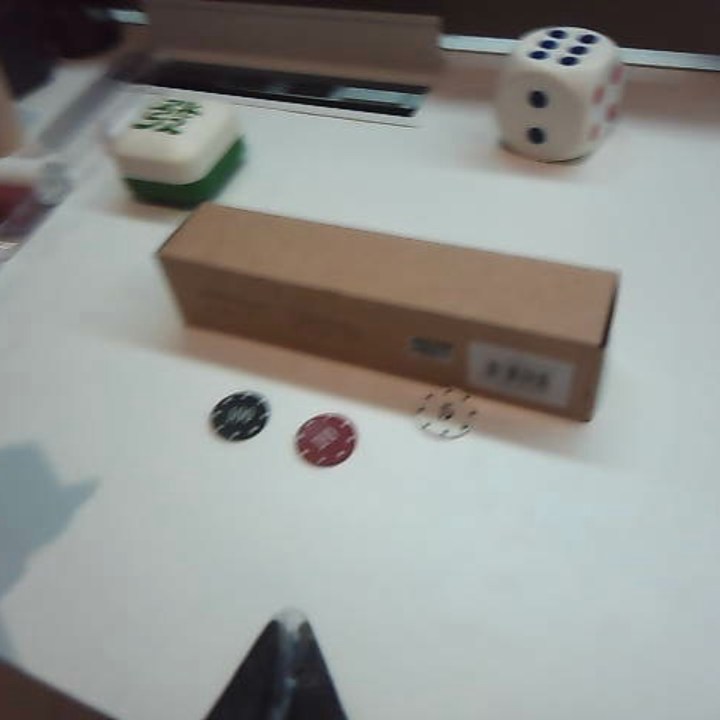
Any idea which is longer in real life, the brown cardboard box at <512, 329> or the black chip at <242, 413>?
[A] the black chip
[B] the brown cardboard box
[B] the brown cardboard box
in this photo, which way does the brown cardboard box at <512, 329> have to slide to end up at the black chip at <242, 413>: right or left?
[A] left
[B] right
[A] left
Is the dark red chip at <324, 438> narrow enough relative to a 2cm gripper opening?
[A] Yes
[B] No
[B] No
